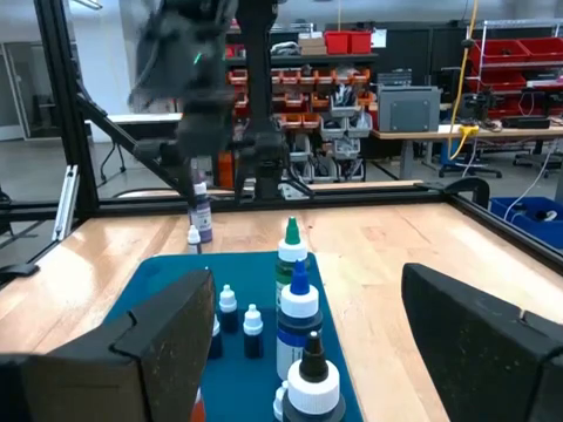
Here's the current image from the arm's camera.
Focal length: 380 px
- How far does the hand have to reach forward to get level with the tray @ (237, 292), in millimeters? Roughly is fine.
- 274 millimeters
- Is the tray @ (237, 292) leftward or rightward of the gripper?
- left
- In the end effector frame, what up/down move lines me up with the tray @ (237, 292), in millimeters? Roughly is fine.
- down by 180 millimeters
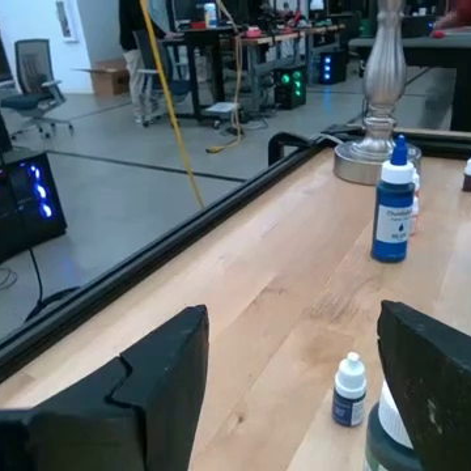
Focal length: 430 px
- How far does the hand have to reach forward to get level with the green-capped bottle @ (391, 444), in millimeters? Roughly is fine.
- 24 millimeters
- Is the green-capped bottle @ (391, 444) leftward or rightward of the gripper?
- right
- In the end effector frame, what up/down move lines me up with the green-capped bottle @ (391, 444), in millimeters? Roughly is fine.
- down by 69 millimeters
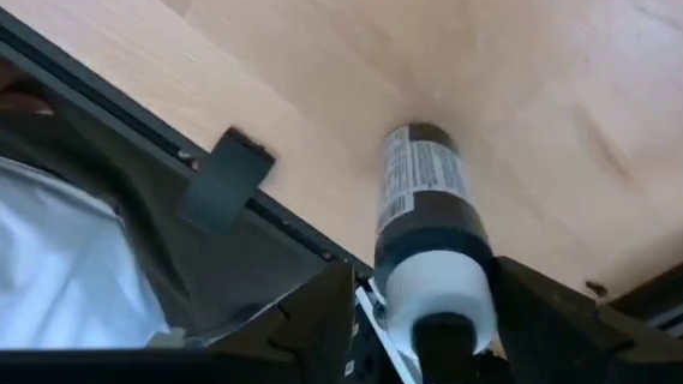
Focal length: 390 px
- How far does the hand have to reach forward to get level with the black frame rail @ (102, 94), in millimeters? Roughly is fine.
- 83 millimeters
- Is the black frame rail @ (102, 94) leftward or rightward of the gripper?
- left
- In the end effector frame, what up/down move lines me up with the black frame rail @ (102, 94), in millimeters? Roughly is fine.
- up by 41 millimeters
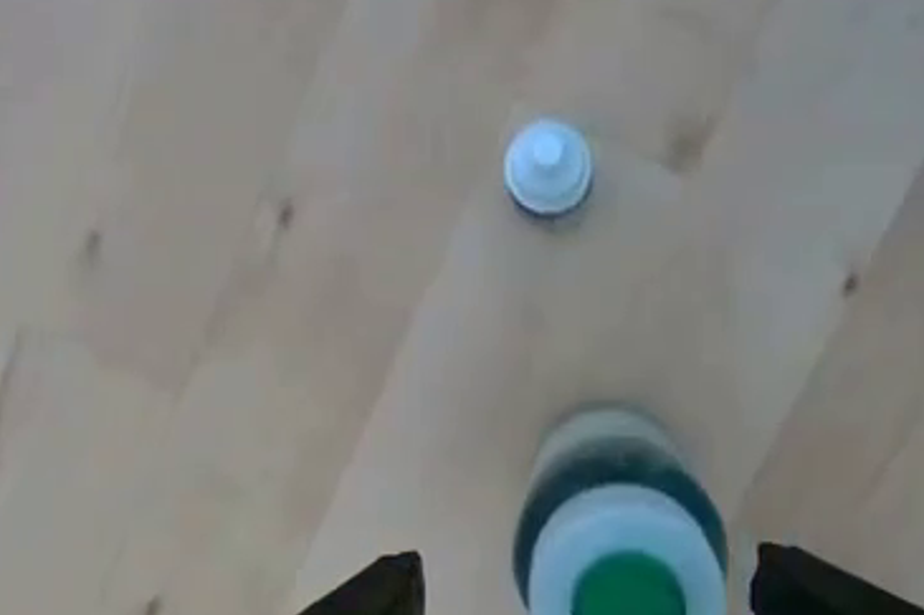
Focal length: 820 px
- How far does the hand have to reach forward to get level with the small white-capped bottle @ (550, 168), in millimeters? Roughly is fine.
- 83 millimeters
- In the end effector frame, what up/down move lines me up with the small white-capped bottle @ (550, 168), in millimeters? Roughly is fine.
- up by 48 millimeters
